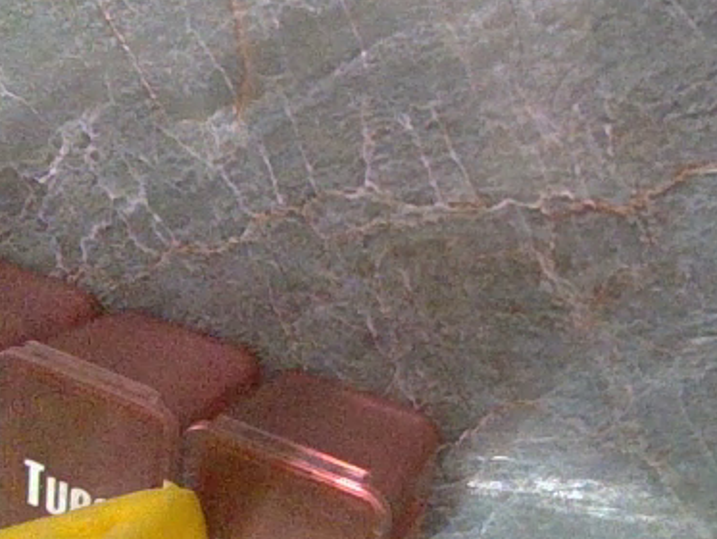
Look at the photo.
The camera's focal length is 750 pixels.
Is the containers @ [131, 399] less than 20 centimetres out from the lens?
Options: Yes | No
Yes
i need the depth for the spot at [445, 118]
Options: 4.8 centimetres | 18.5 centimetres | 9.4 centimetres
9.4 centimetres
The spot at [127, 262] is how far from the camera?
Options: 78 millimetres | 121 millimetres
121 millimetres
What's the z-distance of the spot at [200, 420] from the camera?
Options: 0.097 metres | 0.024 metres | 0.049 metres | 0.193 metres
0.097 metres
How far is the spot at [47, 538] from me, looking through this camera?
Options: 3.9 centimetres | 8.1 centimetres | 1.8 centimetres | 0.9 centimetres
8.1 centimetres
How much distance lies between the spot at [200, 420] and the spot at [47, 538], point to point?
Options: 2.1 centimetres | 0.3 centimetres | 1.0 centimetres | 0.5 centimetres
2.1 centimetres
